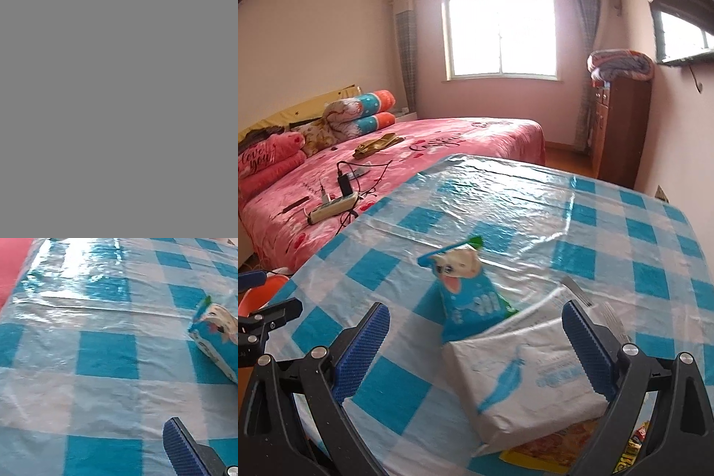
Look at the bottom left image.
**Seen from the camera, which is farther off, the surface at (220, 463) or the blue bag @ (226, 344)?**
My answer is the blue bag @ (226, 344).

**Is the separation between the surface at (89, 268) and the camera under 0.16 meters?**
no

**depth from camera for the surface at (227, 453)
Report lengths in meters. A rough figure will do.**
The depth is 0.18 meters.

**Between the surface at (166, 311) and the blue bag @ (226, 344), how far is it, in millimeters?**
The distance is about 91 millimeters.

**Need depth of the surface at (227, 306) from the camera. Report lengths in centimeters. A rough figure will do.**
About 32 centimeters.

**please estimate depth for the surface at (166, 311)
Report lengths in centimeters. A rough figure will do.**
I'd estimate 28 centimeters.

